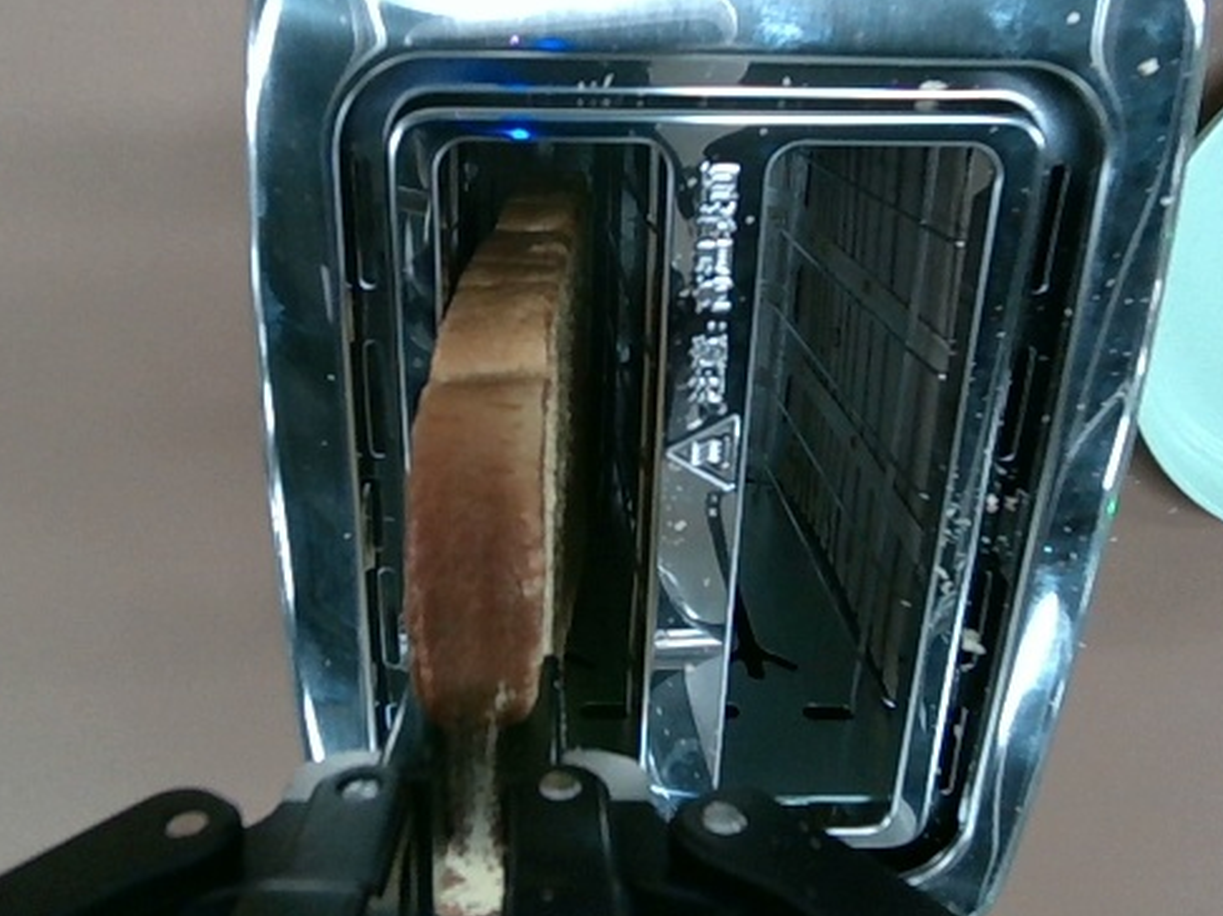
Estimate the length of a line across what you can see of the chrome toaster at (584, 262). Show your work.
Physical size ≈ 15.1 cm
Edge pixels: (252, 199), (1144, 369)
Size in the image = √((1144 - 252)² + (369 - 199)²) = 908 px
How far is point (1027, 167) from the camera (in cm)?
15.2
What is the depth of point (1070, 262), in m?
0.16
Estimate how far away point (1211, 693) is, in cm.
41.1
